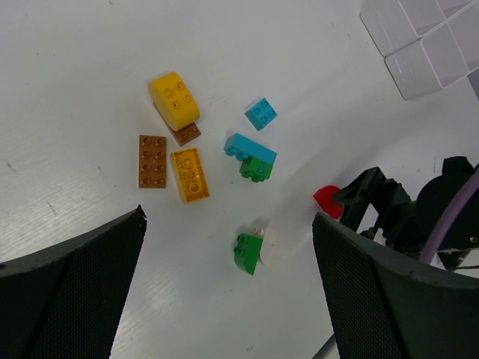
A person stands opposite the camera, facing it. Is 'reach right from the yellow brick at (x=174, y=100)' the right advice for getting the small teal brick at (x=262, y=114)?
No.
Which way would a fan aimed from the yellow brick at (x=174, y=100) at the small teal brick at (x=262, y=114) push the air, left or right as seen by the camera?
Right.
